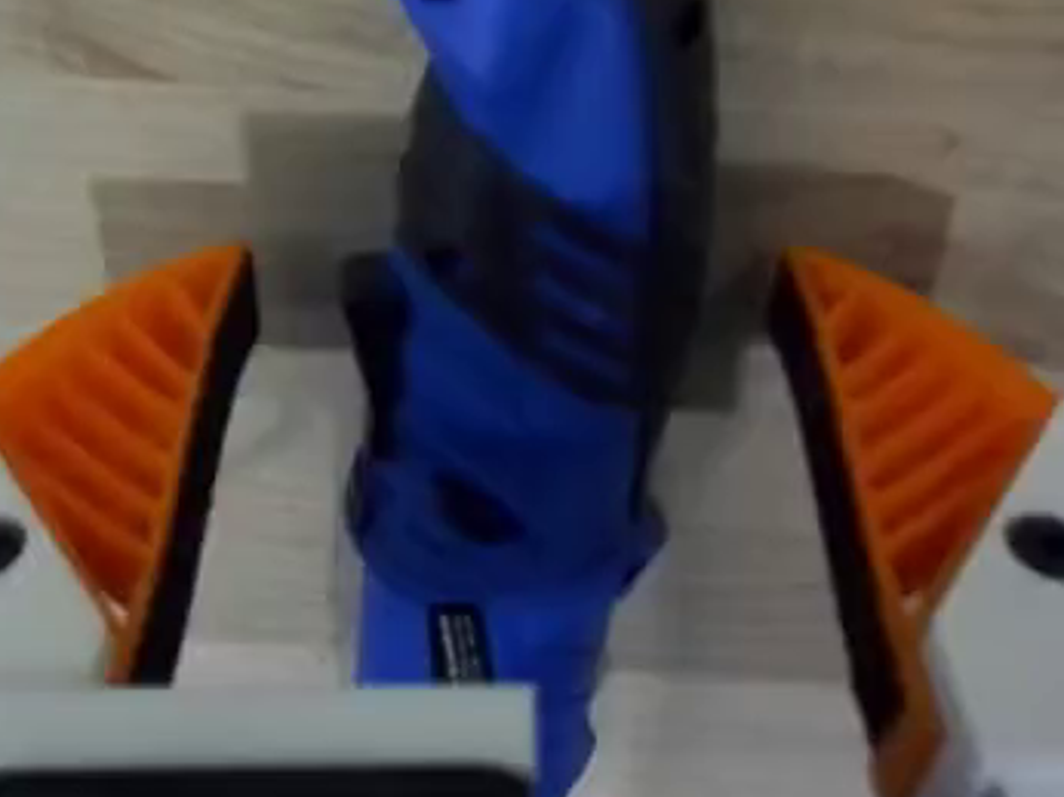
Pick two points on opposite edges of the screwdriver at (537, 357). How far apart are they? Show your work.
Actual size ≈ 5.7 cm
Opposite edges: (356, 340), (680, 372)
Size in pixels = √((680 - 356)² + (372 - 340)²) = 326 px
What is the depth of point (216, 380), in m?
0.176
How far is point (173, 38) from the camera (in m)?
0.190
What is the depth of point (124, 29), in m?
0.190
